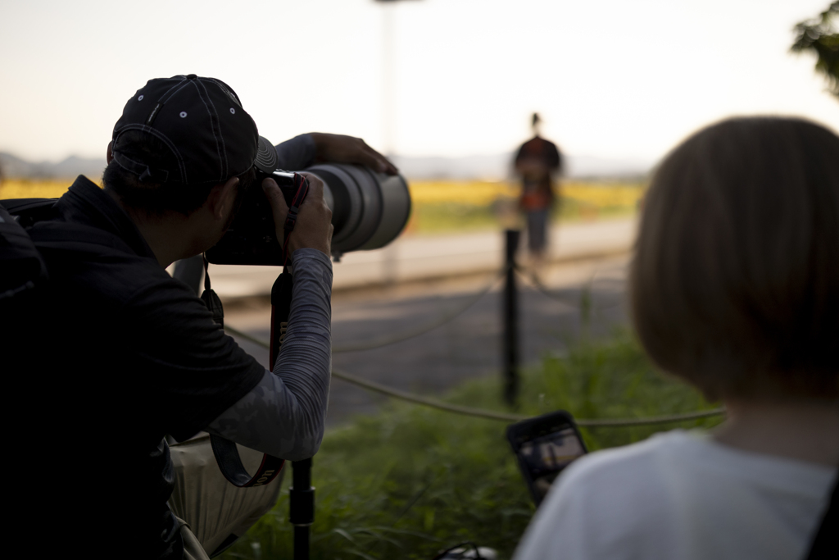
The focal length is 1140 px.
Side to side, the width of the black baseball cap located at (187, 131) is about 0.2 m.
The distance separating the black baseball cap located at (187, 131) and the gray arm sleeve located at (293, 375) is roughly 0.3 m.
Ranking the gray arm sleeve located at (293, 375) and the telephoto lens located at (346, 198) by depth, the farther comes out as the telephoto lens.
